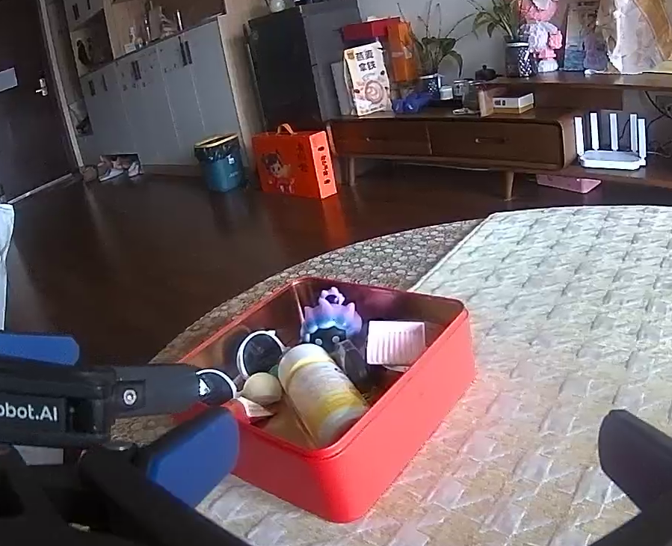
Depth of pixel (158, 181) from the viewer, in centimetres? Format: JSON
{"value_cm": 394.0}
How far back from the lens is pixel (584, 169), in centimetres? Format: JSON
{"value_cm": 180.7}
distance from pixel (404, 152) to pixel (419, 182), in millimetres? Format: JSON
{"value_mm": 225}
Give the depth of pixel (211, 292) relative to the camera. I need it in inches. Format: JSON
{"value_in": 77.8}
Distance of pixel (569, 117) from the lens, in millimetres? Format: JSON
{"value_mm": 1795}
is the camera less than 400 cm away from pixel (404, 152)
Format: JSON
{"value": true}
